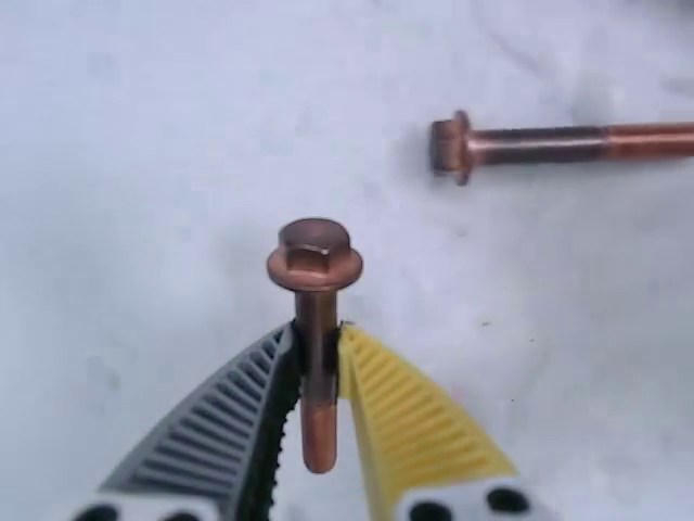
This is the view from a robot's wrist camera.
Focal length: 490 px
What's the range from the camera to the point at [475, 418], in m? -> Somewhere near 0.180 meters.
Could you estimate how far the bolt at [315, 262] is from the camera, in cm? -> 10.4 centimeters.
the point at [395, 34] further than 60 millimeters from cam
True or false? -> true
